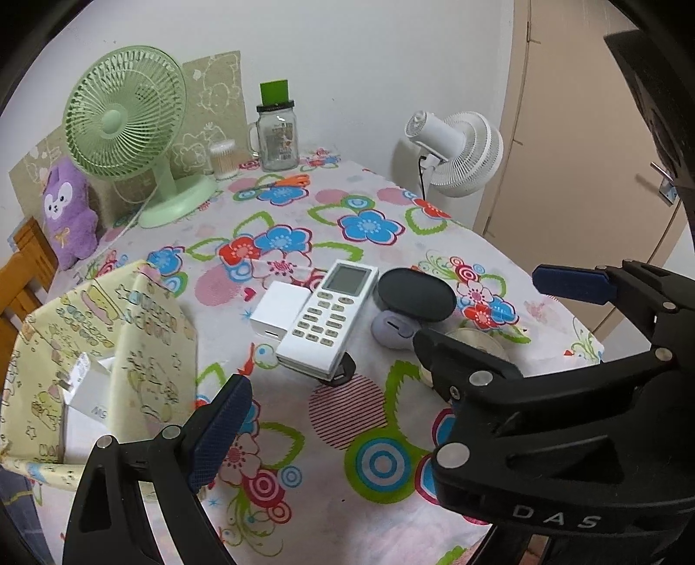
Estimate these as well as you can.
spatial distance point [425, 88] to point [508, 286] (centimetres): 74.3
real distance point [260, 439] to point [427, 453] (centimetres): 11.9
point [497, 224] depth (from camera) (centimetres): 113.8
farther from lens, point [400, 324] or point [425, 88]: point [425, 88]
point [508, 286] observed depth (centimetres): 26.6
